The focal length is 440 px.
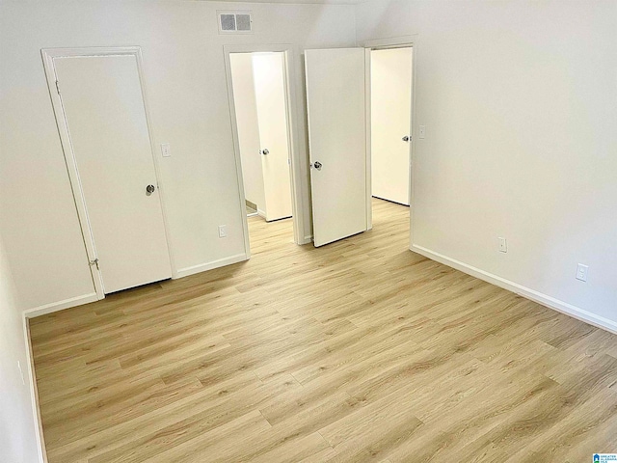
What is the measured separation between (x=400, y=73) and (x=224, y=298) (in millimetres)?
3686

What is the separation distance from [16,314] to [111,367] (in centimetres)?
74

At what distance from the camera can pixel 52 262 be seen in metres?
3.58

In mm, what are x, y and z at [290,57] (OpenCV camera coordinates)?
(-173, -1687, 4223)

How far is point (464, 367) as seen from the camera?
2691mm

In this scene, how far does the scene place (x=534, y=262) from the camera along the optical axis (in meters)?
3.37

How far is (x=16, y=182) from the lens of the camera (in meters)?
3.30

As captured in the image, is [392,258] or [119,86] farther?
[392,258]

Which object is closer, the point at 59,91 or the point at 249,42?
the point at 59,91

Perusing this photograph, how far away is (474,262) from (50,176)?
11.8 feet

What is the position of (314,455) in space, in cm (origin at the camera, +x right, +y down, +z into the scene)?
(3, 109, 212)

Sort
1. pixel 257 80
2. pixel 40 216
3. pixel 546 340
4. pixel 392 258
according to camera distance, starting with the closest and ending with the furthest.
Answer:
pixel 546 340
pixel 40 216
pixel 392 258
pixel 257 80

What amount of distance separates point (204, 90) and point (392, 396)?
116 inches

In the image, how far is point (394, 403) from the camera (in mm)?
2422

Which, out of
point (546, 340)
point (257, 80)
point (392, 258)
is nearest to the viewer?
point (546, 340)

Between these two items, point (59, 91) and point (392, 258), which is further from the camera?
point (392, 258)

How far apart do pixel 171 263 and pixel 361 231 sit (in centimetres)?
217

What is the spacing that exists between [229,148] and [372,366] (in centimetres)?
243

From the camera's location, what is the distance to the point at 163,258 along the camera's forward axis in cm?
406

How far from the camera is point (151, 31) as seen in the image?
3.54 metres

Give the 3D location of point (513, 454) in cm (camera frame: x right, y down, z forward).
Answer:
(97, 105, 206)

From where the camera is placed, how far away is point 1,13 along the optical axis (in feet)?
9.89

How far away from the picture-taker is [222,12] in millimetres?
3773
